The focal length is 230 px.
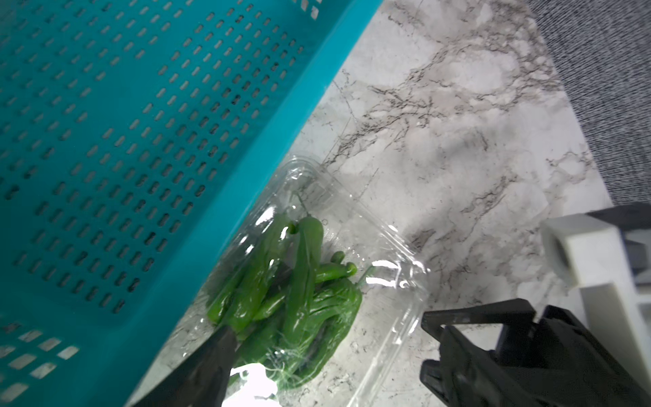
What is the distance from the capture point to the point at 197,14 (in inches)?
7.24

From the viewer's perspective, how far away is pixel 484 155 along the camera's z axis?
261 mm

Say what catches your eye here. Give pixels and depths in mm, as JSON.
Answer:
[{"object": "peppers", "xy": [300, 281], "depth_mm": 147}]

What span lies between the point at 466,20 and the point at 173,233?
375 mm

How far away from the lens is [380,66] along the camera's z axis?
0.760 feet

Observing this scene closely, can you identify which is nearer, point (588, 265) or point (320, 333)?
point (588, 265)

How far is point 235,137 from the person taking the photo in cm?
18.2

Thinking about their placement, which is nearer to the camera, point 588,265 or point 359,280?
point 588,265

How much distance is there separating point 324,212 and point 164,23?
0.188m

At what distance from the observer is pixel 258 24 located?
0.196 metres

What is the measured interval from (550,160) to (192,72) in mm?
412

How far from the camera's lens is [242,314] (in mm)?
144

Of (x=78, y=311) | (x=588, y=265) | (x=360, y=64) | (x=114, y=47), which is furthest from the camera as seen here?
(x=360, y=64)

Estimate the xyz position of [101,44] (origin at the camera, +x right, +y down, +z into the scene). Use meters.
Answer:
(-0.166, -0.110, 0.164)

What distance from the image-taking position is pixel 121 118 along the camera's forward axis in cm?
16.3

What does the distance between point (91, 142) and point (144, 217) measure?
0.059 metres

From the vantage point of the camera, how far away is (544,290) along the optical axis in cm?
26.8

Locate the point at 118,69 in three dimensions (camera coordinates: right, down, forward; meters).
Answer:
(-0.155, -0.094, 0.166)
